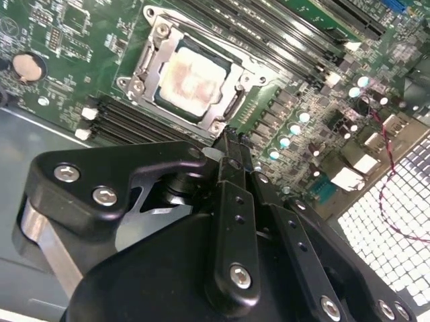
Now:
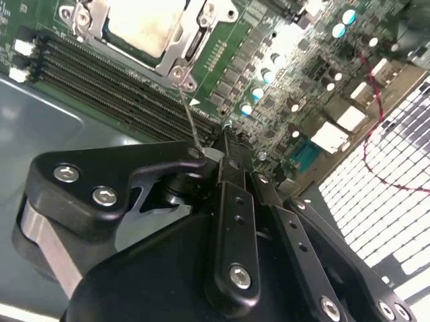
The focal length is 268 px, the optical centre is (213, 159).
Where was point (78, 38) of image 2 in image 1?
[133, 102]
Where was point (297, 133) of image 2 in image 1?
[317, 173]
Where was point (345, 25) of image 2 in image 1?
[360, 87]
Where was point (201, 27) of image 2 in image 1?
[237, 91]
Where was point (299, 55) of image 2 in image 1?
[320, 109]
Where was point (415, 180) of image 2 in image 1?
[422, 225]
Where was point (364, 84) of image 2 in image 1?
[376, 134]
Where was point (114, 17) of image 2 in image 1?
[164, 86]
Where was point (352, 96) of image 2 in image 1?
[366, 143]
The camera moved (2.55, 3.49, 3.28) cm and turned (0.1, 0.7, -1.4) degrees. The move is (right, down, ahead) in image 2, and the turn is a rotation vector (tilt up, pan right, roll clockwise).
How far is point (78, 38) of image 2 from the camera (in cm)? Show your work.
Match in image 1: (133, 102)
Lens distortion: small
Corrected for the turn = (133, 102) rotated by (-0.1, -0.7, 1.4) degrees = (131, 100)
Parallax in y = 100 − 38 = 62 px
Pixels from centre = 100 − 159 = -59 px
Depth = (focal length × move down − pixels from centre × move ahead) ÷ parallax = (268 × 3.49 − (-59) × 3.28) ÷ 62 = (935.32 − (-193.52)) ÷ 62 = 1128.84 ÷ 62 = 18.2 cm
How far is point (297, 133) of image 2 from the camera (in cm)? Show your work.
Match in image 1: (317, 173)
Lens distortion: small
Corrected for the turn = (317, 173) rotated by (-0.1, -0.7, 1.4) degrees = (313, 176)
Parallax in y = 176 − 133 = 43 px
Pixels from centre = 176 − 159 = 17 px
Depth = (focal length × move down − pixels from centre × move ahead) ÷ parallax = (268 × 3.49 − 17 × 3.28) ÷ 43 = (935.32 − 55.76) ÷ 43 = 879.56 ÷ 43 = 20.5 cm
